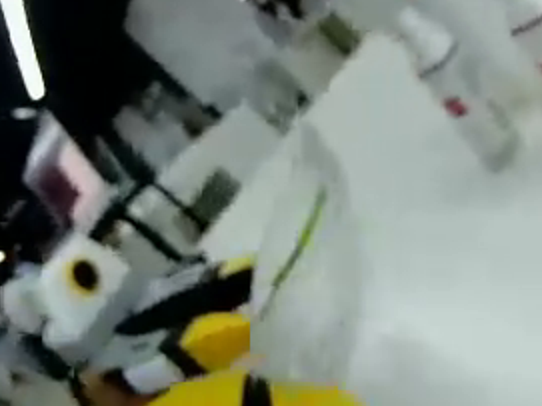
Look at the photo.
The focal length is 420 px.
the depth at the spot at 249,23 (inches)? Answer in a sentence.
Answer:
That's 171.8 in.
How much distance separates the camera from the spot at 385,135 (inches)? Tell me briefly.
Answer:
Roughly 18.2 in from the viewpoint.
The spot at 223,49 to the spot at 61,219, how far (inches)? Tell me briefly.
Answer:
Somewhere around 144.7 in.
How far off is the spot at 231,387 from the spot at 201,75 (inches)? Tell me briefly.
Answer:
About 182.8 in, straight-line.
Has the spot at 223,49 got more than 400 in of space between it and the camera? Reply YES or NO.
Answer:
NO.
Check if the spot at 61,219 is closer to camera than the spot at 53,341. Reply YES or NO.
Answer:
NO.
